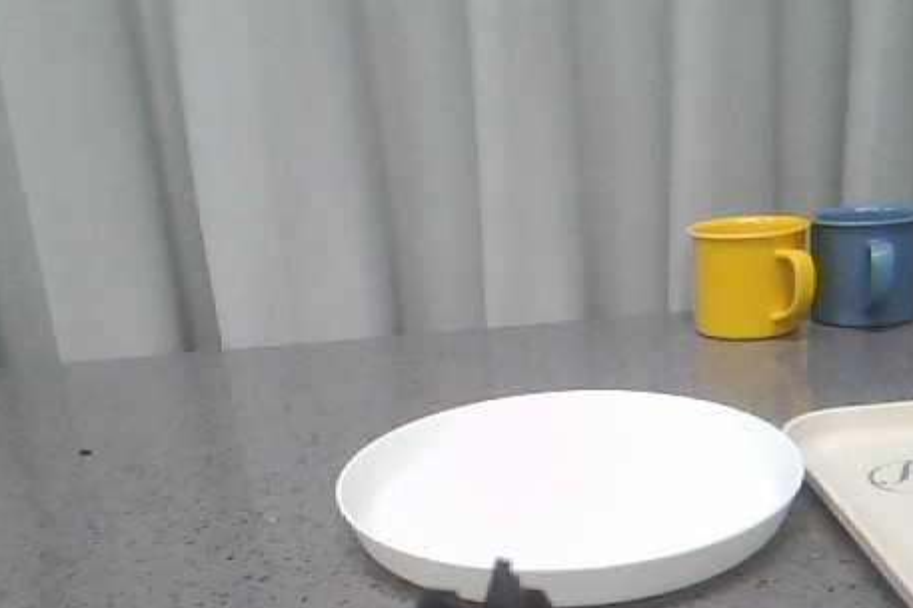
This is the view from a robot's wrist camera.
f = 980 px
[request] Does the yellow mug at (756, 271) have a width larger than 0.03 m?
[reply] yes
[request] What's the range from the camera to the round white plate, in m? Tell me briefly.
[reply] The camera is 0.41 m from the round white plate.
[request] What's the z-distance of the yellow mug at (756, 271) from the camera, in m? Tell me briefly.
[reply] It's roughly 0.60 m from the lens.
